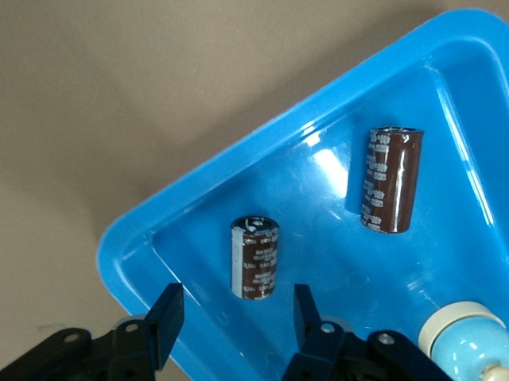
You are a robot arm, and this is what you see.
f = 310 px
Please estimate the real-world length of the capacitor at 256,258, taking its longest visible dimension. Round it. around 5 cm
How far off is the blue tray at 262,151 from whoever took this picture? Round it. around 16 cm
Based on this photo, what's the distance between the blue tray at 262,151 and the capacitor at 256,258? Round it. around 6 cm
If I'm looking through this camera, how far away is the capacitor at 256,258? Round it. around 18 cm
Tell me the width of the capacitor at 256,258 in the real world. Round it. around 3 cm
